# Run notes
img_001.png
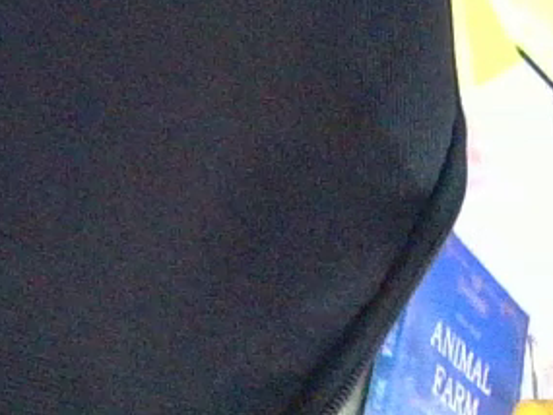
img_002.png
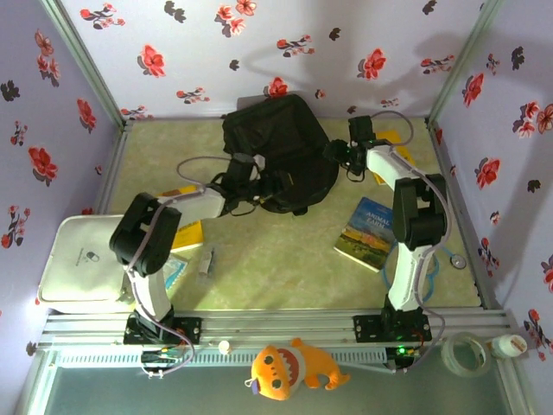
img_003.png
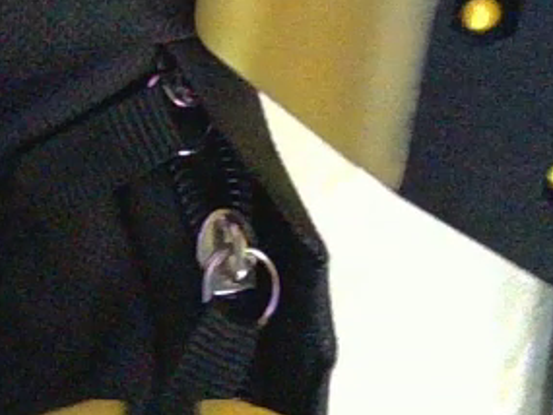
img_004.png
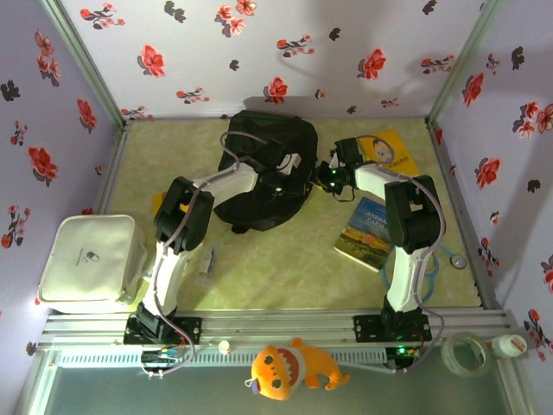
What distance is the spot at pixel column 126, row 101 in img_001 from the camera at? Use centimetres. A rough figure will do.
The camera sees the spot at pixel column 126, row 101 in img_001 at a depth of 15 centimeters.
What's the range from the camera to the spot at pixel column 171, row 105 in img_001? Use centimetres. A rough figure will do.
The spot at pixel column 171, row 105 in img_001 is at a depth of 16 centimeters.
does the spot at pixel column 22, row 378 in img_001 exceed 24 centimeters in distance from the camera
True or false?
False
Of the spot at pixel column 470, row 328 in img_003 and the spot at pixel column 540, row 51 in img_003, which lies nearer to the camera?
Of the spot at pixel column 470, row 328 in img_003 and the spot at pixel column 540, row 51 in img_003, the shallower in depth is the spot at pixel column 540, row 51 in img_003.
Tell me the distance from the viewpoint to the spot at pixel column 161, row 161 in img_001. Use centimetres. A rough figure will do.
Seen from the camera, the spot at pixel column 161, row 161 in img_001 lies at a depth of 15 centimeters.
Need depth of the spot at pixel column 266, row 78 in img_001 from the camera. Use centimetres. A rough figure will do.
Looking through the camera, the spot at pixel column 266, row 78 in img_001 is about 18 centimeters away.
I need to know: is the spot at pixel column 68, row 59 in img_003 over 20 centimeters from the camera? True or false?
False
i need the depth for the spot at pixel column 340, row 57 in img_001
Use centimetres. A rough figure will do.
The spot at pixel column 340, row 57 in img_001 has a depth from the camera of 21 centimeters.
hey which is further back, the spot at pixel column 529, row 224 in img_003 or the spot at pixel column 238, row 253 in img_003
Between the spot at pixel column 238, row 253 in img_003 and the spot at pixel column 529, row 224 in img_003, the one that lies farther from the camera is the spot at pixel column 238, row 253 in img_003.
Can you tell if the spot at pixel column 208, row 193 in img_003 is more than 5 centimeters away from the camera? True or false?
True
